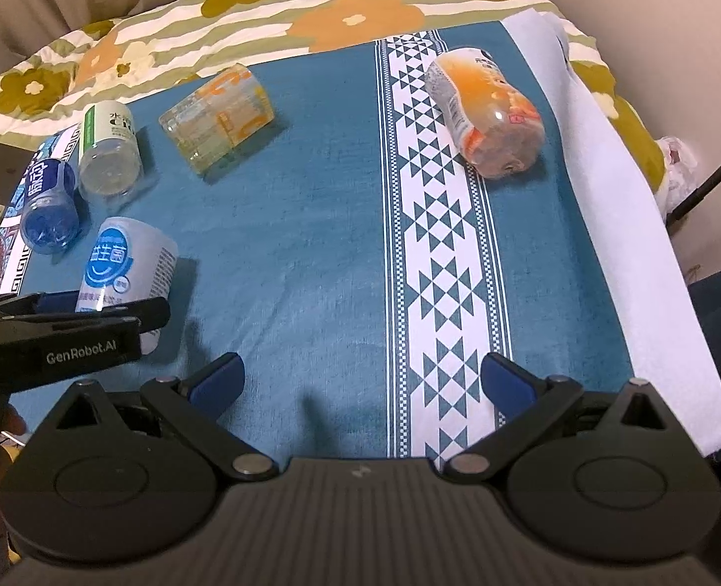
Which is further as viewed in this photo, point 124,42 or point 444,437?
point 124,42

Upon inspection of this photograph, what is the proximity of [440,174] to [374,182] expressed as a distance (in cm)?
4.6

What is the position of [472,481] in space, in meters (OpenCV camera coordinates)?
(0.019, 0.032, 0.055)

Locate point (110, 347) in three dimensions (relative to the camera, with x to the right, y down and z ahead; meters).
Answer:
(-0.107, 0.025, 0.132)

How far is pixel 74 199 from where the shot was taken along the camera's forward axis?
0.300 metres

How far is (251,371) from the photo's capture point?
21.3cm

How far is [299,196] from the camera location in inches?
9.90

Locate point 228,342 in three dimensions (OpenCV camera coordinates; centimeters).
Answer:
(-8.3, 3.2, 22.2)

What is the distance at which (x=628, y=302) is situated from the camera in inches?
5.65

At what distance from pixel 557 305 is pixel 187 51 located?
38.51 inches

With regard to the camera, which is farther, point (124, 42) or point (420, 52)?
point (124, 42)

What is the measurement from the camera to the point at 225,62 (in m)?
0.645

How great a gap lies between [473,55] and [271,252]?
194mm

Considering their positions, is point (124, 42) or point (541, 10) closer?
point (541, 10)

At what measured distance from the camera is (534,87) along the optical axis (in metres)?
0.257

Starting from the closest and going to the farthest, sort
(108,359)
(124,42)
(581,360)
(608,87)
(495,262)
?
(108,359) < (581,360) < (495,262) < (608,87) < (124,42)

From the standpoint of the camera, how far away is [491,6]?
22.61 inches

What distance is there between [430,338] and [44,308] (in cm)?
25.1

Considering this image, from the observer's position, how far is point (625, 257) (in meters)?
0.150

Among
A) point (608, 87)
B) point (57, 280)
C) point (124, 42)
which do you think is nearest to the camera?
point (57, 280)

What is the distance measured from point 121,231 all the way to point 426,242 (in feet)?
0.621

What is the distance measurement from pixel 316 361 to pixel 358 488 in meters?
0.158

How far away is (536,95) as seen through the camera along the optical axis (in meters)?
0.253
